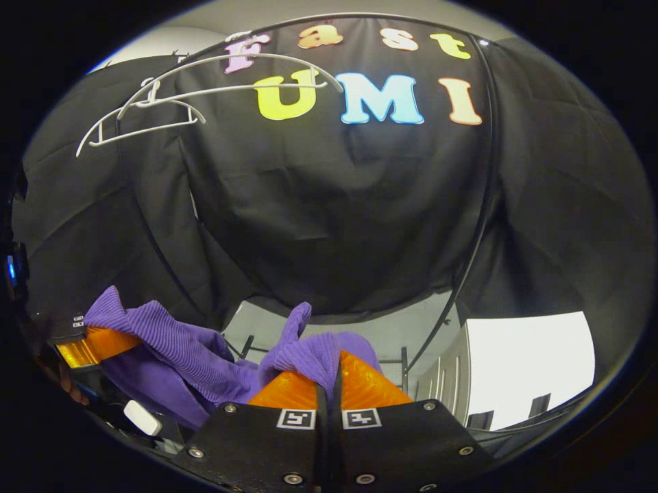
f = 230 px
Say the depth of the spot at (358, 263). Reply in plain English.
The spot at (358, 263) has a depth from the camera of 109.3 centimeters.
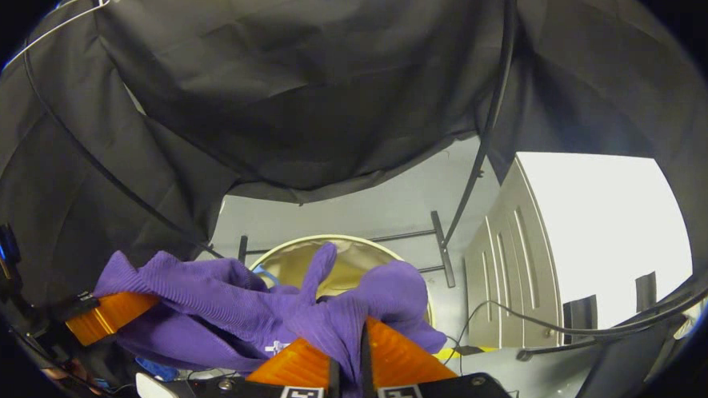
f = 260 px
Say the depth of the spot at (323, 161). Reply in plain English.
The spot at (323, 161) has a depth from the camera of 108.4 centimeters.
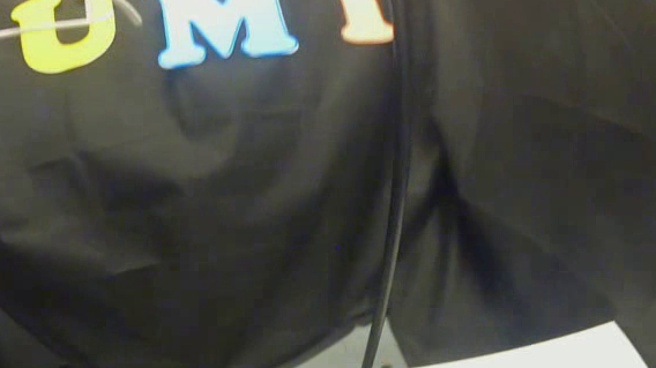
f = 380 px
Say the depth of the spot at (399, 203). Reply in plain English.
The spot at (399, 203) has a depth from the camera of 42.4 centimeters.
